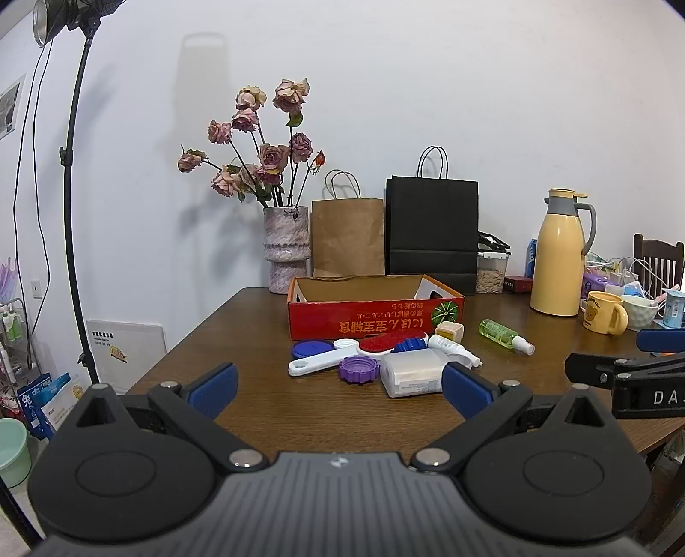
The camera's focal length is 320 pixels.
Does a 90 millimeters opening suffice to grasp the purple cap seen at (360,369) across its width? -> yes
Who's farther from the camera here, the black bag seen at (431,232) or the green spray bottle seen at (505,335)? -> I'd go with the black bag.
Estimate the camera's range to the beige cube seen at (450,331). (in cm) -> Roughly 52.0 centimeters from the viewpoint.
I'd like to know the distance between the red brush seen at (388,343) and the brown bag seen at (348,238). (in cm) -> About 47.0 centimeters.
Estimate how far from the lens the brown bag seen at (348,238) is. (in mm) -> Around 890 millimeters.
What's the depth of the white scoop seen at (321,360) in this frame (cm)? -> 44.4 centimeters or so.
